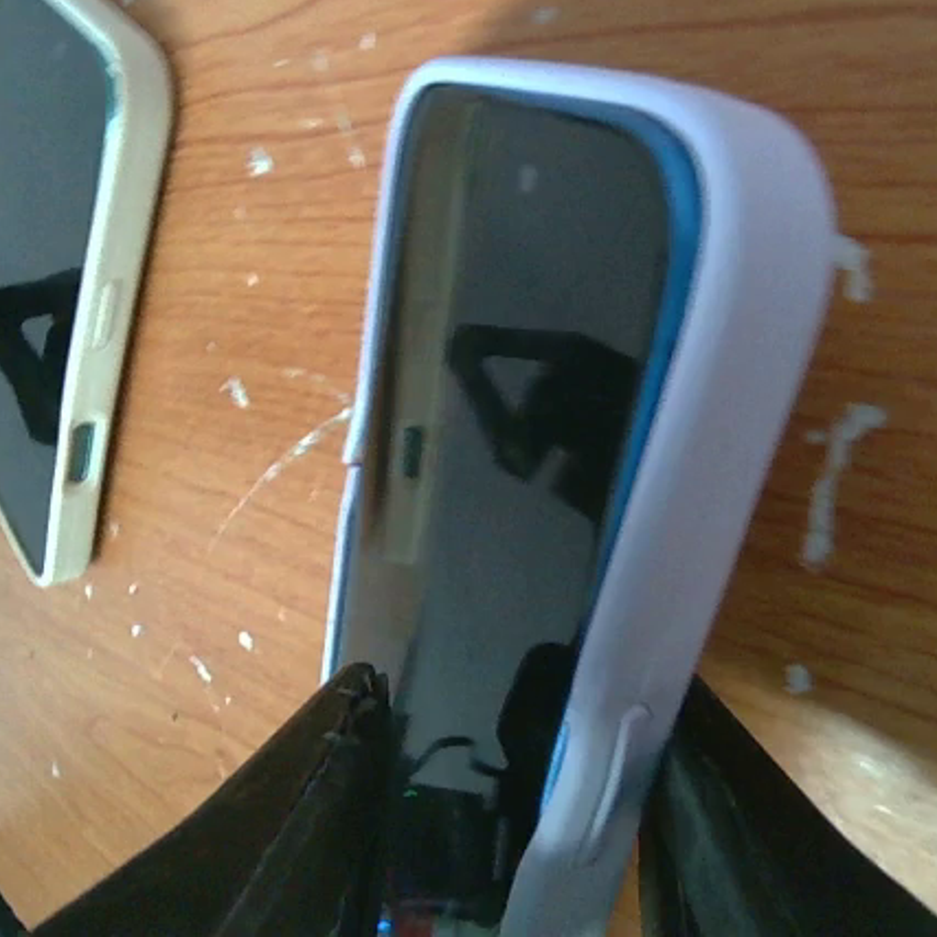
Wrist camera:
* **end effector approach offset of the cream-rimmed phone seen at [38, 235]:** 12.5 centimetres
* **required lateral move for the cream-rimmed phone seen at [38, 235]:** left
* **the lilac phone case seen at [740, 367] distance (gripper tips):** 4.6 centimetres
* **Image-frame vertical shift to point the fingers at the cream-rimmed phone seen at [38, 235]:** up
